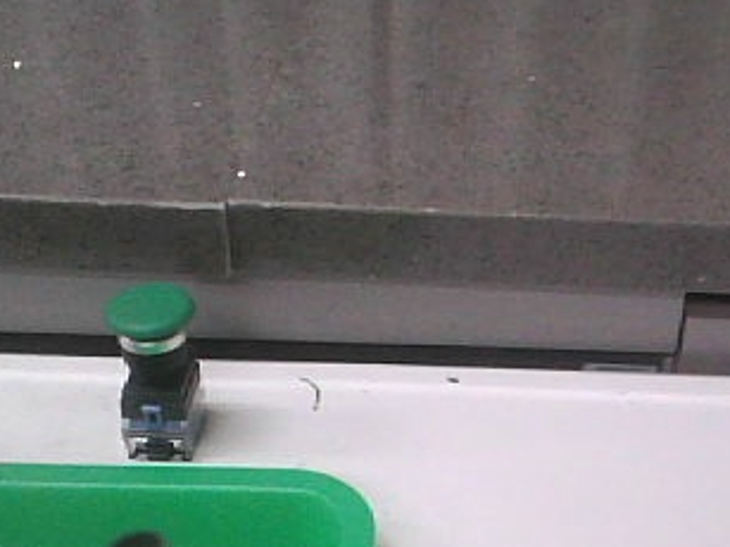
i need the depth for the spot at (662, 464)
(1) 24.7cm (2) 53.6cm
2
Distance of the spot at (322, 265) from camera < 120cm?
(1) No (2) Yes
2
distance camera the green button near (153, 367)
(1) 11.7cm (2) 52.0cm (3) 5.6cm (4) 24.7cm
2
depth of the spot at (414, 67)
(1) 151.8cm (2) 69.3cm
2
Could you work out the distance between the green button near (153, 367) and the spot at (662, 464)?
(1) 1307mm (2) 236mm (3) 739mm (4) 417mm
2
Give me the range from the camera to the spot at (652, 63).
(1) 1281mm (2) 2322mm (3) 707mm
3
